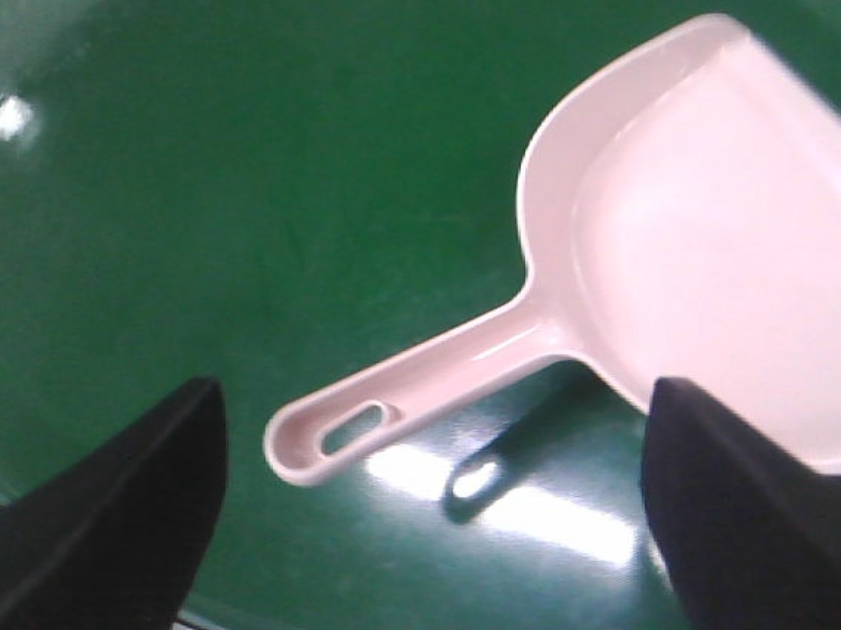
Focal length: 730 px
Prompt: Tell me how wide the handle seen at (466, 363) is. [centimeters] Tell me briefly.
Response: Measured across, the handle seen at (466, 363) comes to 2.8 centimeters.

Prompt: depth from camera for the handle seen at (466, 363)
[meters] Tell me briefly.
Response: The depth of the handle seen at (466, 363) is 0.293 meters.

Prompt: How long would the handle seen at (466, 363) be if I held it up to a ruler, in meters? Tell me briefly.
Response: From one end to the other, the handle seen at (466, 363) is roughly 0.122 meters.

